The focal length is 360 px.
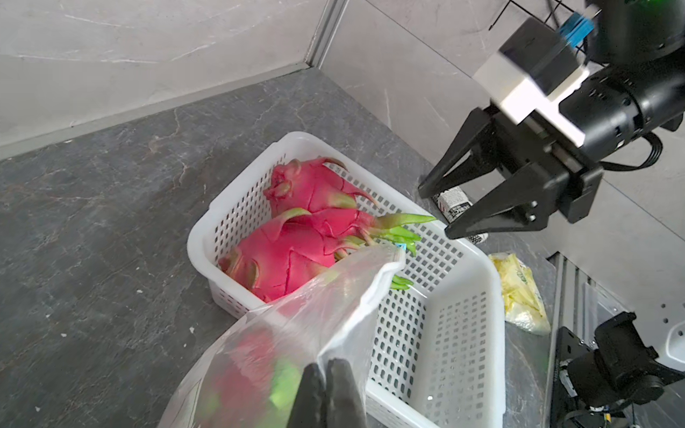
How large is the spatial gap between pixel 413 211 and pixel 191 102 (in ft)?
1.375

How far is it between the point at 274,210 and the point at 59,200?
251 mm

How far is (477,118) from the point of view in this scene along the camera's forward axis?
0.930 feet

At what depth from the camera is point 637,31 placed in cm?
23.1

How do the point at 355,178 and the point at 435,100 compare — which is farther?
the point at 435,100

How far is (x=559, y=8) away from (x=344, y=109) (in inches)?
17.82

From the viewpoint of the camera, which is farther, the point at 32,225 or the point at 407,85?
the point at 407,85

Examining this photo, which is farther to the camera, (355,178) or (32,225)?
(355,178)

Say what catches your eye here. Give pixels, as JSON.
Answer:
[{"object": "clear zip-top bag", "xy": [314, 315]}]

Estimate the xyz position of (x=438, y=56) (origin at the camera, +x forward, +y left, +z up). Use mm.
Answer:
(811, -218, 341)

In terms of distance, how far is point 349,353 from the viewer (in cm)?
12.8

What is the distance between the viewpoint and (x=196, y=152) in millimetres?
546

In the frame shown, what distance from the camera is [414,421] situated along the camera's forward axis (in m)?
0.331

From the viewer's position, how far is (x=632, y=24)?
0.229 m

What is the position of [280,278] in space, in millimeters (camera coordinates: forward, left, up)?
(363, 62, -58)

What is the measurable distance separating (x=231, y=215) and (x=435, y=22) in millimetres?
646

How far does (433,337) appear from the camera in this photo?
523 millimetres

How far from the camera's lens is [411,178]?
77.9 centimetres
